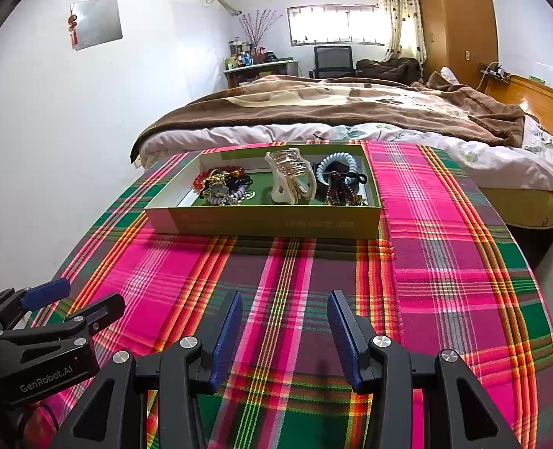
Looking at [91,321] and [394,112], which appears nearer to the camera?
[91,321]

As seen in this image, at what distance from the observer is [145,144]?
0.776m

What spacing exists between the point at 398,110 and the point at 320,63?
1963mm

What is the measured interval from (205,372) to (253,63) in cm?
294.3

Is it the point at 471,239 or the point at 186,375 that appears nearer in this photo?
the point at 186,375

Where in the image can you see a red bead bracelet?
(202, 180)

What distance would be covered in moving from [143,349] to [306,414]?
0.421ft

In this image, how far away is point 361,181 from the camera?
0.242 metres

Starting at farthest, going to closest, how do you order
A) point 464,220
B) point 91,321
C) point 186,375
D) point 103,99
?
1. point 103,99
2. point 464,220
3. point 91,321
4. point 186,375

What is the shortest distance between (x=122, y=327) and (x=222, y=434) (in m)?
0.126

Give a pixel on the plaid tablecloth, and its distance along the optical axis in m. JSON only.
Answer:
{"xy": [457, 256], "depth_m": 0.167}

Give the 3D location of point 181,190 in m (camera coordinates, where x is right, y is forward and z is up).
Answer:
(-0.130, 0.304, 0.047)

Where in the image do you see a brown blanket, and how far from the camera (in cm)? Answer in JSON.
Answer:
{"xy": [342, 103], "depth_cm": 85.8}

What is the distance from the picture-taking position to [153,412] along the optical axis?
10.3cm

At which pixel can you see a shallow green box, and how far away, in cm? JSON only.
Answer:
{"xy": [263, 221], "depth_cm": 21.2}

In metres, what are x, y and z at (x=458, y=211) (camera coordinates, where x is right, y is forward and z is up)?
(0.210, 0.212, 0.018)

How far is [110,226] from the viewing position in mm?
291

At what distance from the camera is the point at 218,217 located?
0.721 feet

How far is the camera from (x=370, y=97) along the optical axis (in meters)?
1.044

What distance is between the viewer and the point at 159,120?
2.655 feet

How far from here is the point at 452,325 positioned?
0.400 ft

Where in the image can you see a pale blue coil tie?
(338, 162)
